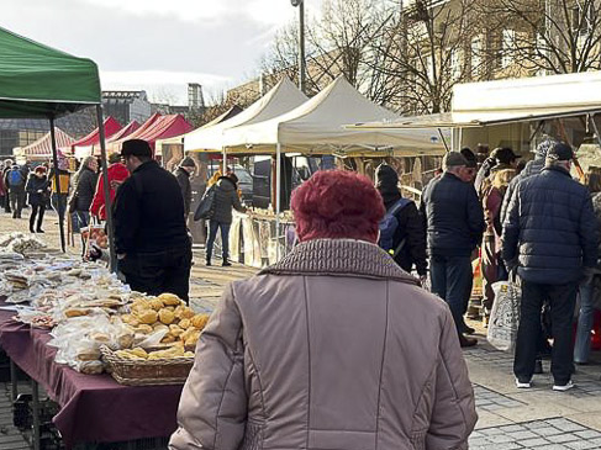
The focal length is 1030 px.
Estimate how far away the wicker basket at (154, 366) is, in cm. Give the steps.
Edge pixels: (102, 359), (194, 359)
Physical size ≈ 39.0 cm
Size in pixels = 194 - 102 = 92 px
Depth = focal length * physical size / size in pixels = 1030 * 39.0 / 92 = 436.6 cm
